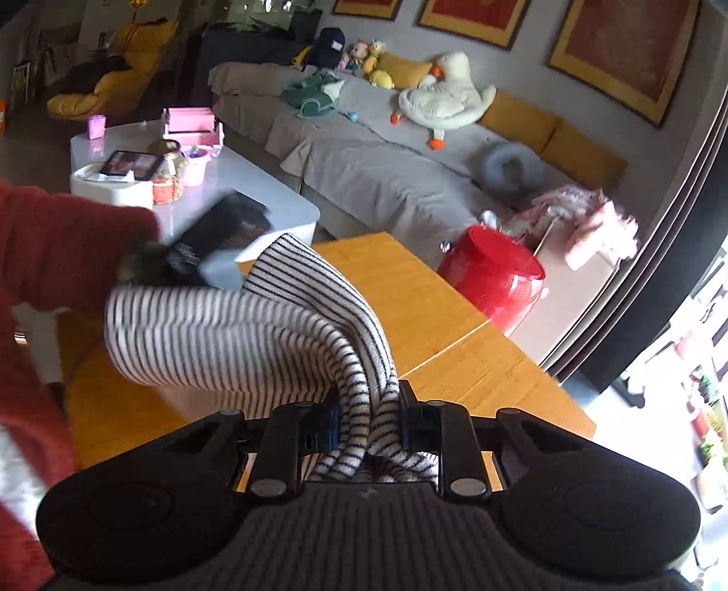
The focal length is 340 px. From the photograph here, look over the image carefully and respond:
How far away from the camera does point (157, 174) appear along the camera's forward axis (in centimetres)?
64.2

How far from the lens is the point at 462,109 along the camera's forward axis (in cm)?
149.4

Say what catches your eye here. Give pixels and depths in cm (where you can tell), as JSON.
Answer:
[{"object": "striped garment", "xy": [218, 337]}, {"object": "red bucket", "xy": [496, 278], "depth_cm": 69.8}, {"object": "white coffee table", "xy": [254, 190]}, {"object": "red sleeve", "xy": [55, 245]}, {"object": "grey sofa", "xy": [386, 182], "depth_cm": 120.8}]

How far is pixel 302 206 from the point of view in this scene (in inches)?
35.66

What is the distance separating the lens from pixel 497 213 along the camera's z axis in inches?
50.09

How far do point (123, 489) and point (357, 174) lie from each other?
4.426 ft

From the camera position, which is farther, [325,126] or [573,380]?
[325,126]

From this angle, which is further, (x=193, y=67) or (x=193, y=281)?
(x=193, y=67)

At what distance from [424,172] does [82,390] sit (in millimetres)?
1379

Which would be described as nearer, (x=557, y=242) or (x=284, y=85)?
(x=557, y=242)

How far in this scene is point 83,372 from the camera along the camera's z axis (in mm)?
259

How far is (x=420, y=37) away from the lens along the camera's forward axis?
1.642m

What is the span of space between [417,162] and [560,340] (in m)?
0.987

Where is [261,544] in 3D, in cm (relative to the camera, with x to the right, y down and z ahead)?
(-1.7, 3.9, 4.4)

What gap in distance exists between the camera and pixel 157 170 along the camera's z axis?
1.934 ft

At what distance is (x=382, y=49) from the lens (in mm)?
1827

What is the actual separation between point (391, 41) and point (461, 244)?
1.963m

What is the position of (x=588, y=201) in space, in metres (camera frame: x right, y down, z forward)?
(0.658, -0.321, 0.822)
